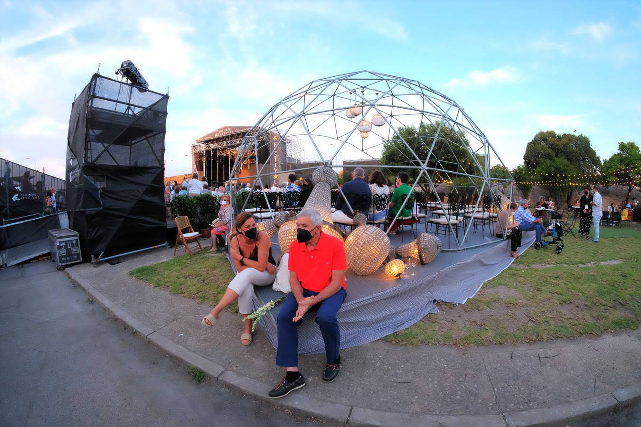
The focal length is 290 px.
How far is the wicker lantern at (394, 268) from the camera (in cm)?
410.2
